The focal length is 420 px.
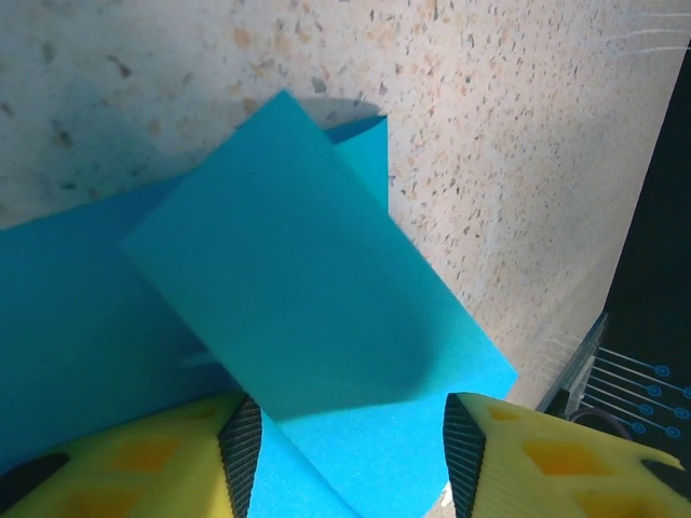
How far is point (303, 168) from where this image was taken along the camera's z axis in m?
0.072

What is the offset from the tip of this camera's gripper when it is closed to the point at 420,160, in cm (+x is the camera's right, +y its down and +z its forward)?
(2.0, -6.3, 2.9)

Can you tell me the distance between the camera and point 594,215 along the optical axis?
0.341 m

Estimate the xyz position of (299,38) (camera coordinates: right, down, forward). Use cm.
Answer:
(-0.9, -4.1, 7.8)

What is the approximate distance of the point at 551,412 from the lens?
47.1 cm

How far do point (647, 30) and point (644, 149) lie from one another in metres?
0.191

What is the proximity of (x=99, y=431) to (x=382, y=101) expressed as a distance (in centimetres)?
9.0

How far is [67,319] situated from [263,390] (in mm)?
35

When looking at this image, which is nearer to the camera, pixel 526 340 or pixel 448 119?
pixel 448 119

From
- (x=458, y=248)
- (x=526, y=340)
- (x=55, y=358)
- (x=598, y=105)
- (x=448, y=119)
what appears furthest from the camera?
(x=526, y=340)

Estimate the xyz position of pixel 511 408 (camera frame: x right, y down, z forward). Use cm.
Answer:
(3.1, 2.8, 7.9)

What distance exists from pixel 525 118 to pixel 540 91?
0.60 inches

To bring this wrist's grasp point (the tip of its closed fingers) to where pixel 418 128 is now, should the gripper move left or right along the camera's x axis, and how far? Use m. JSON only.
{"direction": "right", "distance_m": 0.019}

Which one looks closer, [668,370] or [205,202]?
[205,202]

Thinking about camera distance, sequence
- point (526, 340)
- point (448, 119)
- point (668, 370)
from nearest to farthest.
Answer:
point (448, 119), point (526, 340), point (668, 370)

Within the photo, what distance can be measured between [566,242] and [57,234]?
30.4 cm

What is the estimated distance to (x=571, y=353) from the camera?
1.536 feet

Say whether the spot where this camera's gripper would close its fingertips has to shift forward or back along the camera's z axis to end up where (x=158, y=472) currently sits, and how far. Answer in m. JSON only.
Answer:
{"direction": "back", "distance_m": 0.033}

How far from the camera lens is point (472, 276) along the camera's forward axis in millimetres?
177

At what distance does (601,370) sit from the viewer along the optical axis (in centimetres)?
67.5

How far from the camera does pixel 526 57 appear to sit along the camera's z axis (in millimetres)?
155

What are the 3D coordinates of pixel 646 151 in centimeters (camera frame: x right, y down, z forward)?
(33.3, -11.8, 46.0)

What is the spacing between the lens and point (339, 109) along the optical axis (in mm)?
92

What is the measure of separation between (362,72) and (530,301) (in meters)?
0.217

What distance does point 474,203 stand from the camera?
158 millimetres

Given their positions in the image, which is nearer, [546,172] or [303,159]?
[303,159]

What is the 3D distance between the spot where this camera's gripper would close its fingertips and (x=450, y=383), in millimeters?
24
